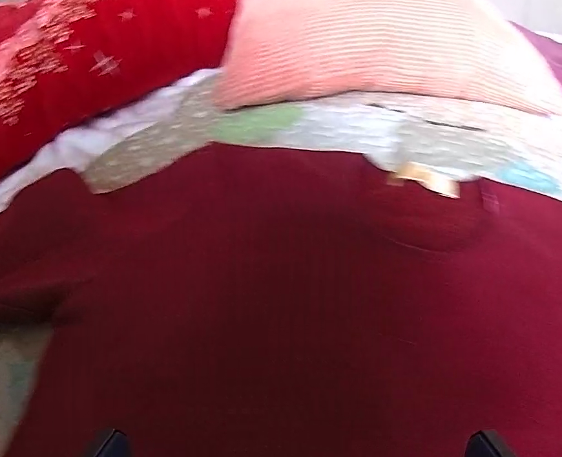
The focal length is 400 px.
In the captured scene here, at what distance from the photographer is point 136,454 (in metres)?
0.140

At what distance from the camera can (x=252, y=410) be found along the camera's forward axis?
0.503 ft

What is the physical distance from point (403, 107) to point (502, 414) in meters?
0.331

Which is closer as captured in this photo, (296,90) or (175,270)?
(175,270)

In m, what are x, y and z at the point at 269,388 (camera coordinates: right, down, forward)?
(-0.005, 0.068, 0.161)

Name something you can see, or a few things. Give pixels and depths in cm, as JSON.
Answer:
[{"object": "pink striped pillow", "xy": [373, 36], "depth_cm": 38.5}, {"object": "dark red T-shirt", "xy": [322, 327], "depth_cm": 18.3}]

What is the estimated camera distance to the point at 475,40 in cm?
38.2

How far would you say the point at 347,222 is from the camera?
24.0 cm

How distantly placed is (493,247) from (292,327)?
0.133m

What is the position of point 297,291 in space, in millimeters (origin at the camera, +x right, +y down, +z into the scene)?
(8, 32, 202)

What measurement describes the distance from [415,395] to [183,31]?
1.762 ft

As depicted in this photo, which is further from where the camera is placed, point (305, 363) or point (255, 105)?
point (255, 105)

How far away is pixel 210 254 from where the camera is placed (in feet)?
0.748

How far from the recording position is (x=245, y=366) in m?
0.170

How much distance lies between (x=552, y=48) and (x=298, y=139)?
2.141 feet

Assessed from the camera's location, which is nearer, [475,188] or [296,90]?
[475,188]

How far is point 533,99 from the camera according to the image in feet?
1.282

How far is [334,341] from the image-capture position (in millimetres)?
177
